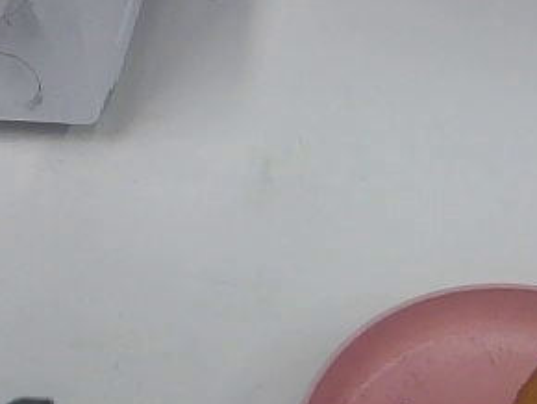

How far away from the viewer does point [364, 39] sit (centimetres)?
61.3
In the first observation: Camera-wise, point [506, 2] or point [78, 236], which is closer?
point [78, 236]
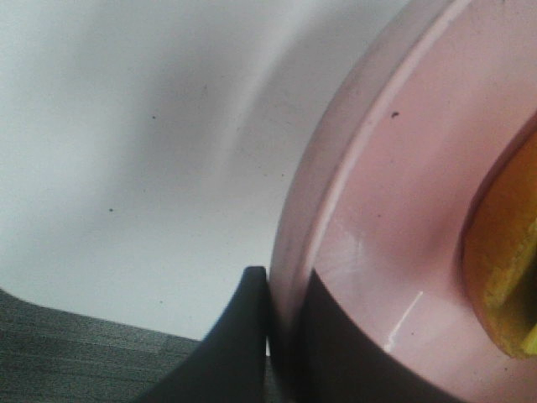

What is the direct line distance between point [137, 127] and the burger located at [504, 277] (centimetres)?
13.9
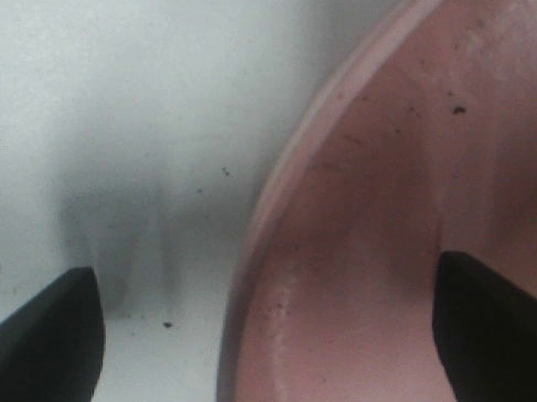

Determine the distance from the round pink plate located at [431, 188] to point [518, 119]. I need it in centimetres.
2.3
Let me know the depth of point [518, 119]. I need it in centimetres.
11.7
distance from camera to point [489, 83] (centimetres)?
11.3
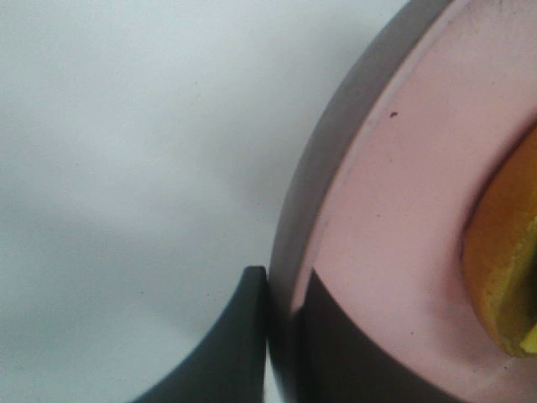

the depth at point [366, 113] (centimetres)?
7.9
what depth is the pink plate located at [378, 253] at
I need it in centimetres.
13.0
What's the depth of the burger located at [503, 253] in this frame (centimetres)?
13.3
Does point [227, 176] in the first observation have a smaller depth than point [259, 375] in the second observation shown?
no
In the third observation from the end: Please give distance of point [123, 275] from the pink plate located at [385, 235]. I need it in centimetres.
11.5
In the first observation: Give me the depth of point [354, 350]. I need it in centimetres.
39.4
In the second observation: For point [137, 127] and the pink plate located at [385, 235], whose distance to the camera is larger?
point [137, 127]
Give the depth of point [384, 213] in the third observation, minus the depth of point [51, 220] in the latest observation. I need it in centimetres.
-6.0
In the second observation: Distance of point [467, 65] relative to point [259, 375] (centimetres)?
9.4
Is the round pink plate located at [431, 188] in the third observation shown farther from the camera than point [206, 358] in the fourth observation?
yes
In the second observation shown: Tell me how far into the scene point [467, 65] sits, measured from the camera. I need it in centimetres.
11.3
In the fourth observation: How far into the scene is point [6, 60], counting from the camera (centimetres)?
15.6
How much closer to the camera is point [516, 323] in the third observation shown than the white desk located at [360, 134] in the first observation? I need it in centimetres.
45.1
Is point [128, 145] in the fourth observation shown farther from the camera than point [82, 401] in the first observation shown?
no
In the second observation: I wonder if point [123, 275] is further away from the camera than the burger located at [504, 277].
yes
